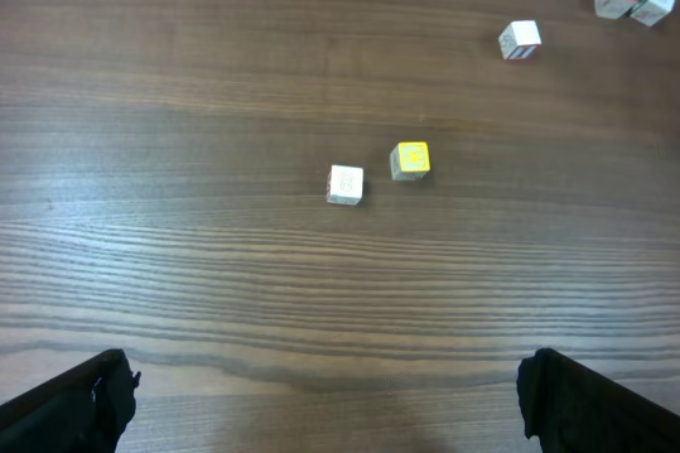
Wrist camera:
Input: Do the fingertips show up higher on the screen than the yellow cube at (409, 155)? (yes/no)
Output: no
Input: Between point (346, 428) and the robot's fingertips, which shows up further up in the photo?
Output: the robot's fingertips
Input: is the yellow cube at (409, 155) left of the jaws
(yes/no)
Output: no
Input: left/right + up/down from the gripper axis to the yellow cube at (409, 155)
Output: right 0.074 m, down 0.042 m
